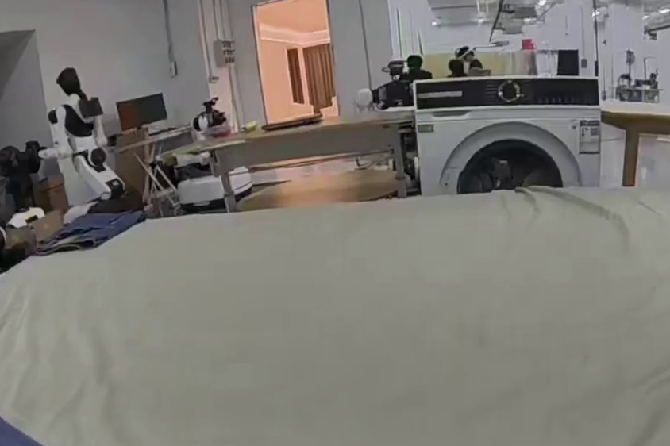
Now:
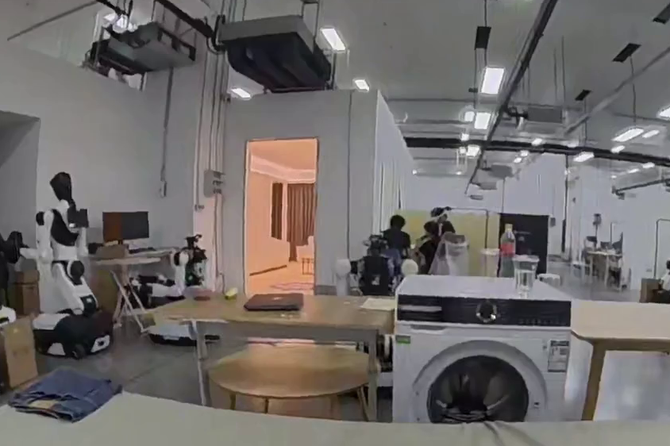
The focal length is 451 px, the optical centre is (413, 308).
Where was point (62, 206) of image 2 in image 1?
[73, 100]
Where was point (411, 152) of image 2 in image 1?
[428, 1]
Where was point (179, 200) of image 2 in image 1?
[192, 76]
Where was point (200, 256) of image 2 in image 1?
[220, 119]
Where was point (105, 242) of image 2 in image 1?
[124, 131]
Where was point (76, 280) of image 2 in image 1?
[99, 167]
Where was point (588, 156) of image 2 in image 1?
out of view
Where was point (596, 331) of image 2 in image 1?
[626, 112]
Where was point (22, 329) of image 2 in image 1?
[52, 223]
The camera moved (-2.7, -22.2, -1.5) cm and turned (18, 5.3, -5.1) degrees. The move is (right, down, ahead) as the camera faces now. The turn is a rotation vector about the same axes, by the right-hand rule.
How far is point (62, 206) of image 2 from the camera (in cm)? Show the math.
Same point in image 1: (73, 100)
Lens distortion: too large to triangulate
Depth by eye ≈ 293.8 cm
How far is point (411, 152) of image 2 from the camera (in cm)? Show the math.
Same point in image 1: (428, 1)
Lens distortion: too large to triangulate
Depth by eye ≈ 791.8 cm
